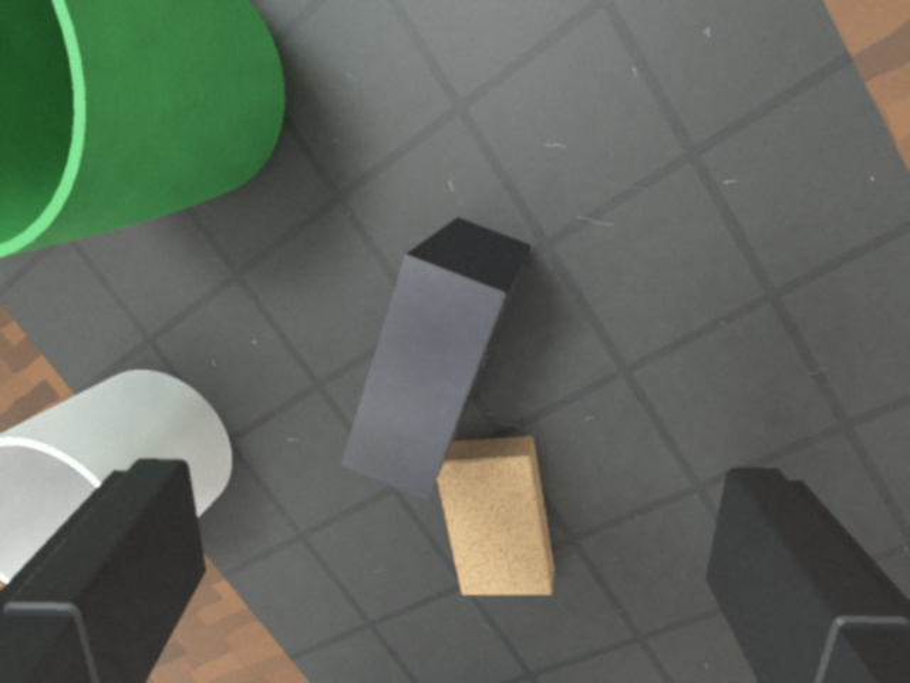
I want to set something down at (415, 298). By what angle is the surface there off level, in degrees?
0 deg

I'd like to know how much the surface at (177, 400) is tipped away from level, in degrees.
89 deg

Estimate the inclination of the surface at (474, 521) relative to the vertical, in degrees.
90 deg

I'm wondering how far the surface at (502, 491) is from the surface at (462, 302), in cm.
9.0 centimeters

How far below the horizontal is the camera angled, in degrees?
67 deg

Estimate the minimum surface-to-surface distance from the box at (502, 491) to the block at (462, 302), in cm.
1.3 centimeters

